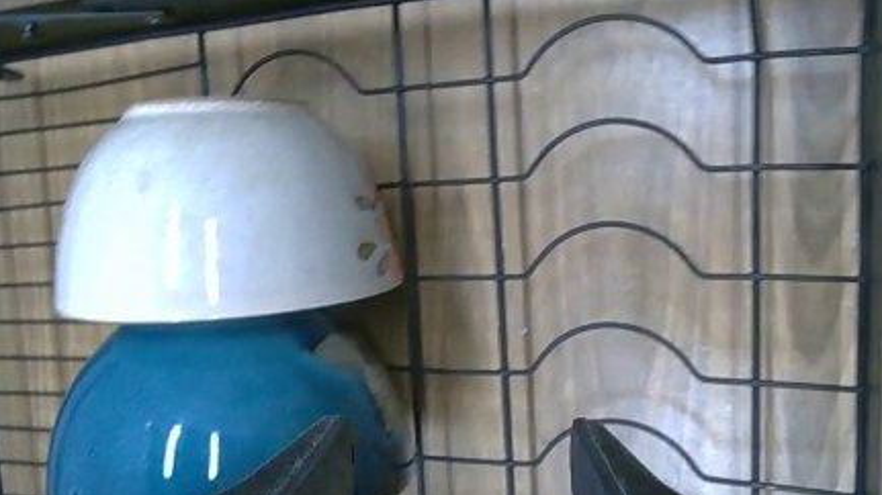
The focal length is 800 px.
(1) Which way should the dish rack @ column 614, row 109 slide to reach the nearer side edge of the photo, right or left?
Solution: right
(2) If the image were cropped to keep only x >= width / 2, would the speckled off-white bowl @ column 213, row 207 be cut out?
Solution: yes
